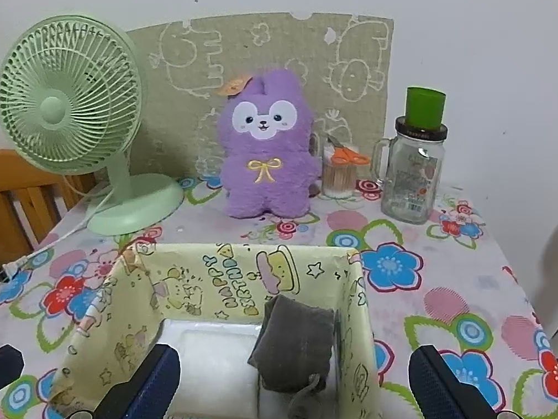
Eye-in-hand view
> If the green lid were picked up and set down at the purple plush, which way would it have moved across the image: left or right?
Left
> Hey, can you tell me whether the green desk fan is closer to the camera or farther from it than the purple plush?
Closer
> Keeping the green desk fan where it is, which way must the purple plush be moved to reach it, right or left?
Left
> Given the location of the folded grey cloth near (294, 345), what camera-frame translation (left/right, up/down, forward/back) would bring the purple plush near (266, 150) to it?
Right: 1.4 inches, then down: 8.2 inches, then back: 7.7 inches
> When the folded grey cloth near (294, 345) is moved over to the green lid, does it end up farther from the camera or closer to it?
Farther
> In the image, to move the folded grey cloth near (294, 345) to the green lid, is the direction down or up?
Up
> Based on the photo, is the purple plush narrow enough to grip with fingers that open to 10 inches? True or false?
True
